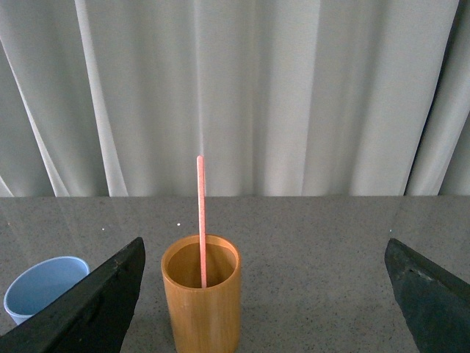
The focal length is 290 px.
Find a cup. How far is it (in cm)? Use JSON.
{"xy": [204, 314], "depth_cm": 28.1}
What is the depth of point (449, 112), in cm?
54.4
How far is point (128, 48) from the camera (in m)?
0.49
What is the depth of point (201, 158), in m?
0.33
